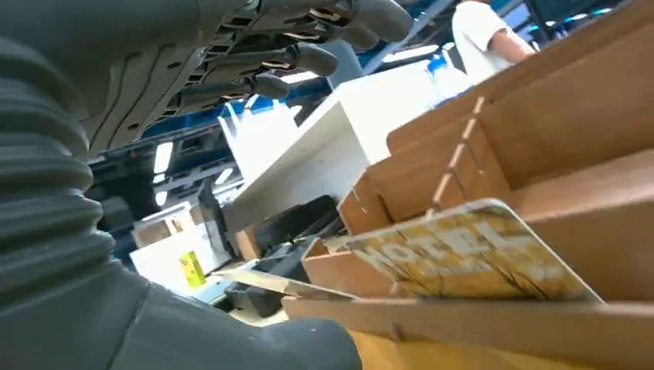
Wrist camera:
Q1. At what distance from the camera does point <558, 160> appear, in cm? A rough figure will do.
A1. Approx. 18 centimetres

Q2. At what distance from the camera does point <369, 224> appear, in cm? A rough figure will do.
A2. Approx. 26 centimetres

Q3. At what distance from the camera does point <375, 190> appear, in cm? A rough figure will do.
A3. Approx. 27 centimetres

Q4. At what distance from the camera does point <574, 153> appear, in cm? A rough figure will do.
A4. Approx. 17 centimetres

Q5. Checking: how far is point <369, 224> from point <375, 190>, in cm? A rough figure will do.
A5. Approx. 3 centimetres

